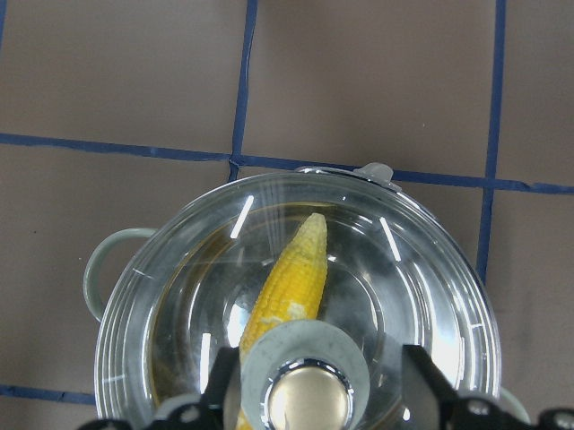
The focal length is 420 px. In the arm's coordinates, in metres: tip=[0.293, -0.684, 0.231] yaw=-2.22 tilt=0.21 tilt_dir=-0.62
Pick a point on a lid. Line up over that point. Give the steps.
Lid: at (401, 286)
Going straight down, the gripper lands at: (312, 336)
Gap right in the picture ≈ 0.077 m
Gap up in the picture ≈ 0.016 m
Picture right, in the arm's axes = (cos(yaw), sin(yaw)) = (cos(-2.22), sin(-2.22)) = (-0.605, -0.797)
Picture up, in the arm's axes = (-sin(yaw), cos(yaw)) = (0.797, -0.605)
Move = gap right * picture right + gap up * picture up = 0.077 * (-0.605, -0.797) + 0.016 * (0.797, -0.605) = (-0.034, -0.071) m
Goal = tip + move = (0.293, -0.684) + (-0.034, -0.071) = (0.259, -0.755) m
Distance to move = sqrt((-0.034)^2 + (-0.071)^2) = 0.079 m
Already lined up (within 0.02 m)? 0.079 >= 0.02, so no
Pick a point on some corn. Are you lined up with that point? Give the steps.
Corn: at (290, 296)
Going straight down, the gripper lands at: (312, 336)
Gap right in the picture ≈ -0.013 m
Gap up in the picture ≈ 0.014 m
Picture right, in the arm's axes = (cos(yaw), sin(yaw)) = (cos(-2.22), sin(-2.22)) = (-0.605, -0.797)
Picture up, in the arm's axes = (-sin(yaw), cos(yaw)) = (0.797, -0.605)
Move = gap right * picture right + gap up * picture up = -0.013 * (-0.605, -0.797) + 0.014 * (0.797, -0.605) = (0.019, 0.002) m
Goal = tip + move = (0.293, -0.684) + (0.019, 0.002) = (0.312, -0.682) m
Distance to move = sqrt(0.019^2 + 0.002^2) = 0.019 m
Lined up (within 0.02 m)? 0.019 < 0.02, so yes
